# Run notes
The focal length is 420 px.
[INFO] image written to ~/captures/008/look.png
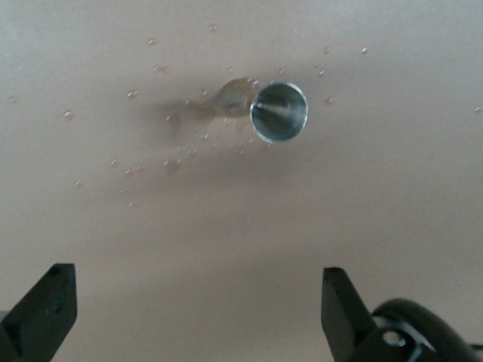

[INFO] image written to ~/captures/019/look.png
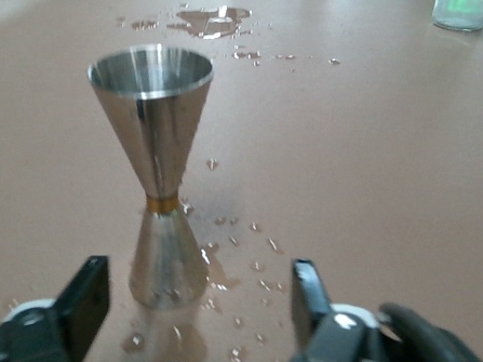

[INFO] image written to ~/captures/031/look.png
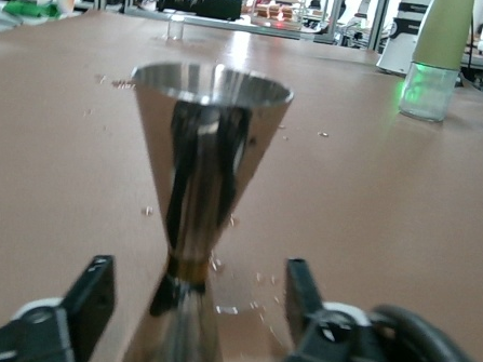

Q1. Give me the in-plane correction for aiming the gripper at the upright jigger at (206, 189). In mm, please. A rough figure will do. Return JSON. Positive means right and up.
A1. {"right_mm": 5, "up_mm": 49}

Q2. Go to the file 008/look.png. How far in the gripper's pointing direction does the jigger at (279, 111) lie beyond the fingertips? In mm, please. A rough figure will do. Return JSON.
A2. {"answer_mm": 179}

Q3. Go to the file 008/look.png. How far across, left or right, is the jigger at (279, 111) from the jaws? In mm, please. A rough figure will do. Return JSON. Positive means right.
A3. {"right_mm": 53}

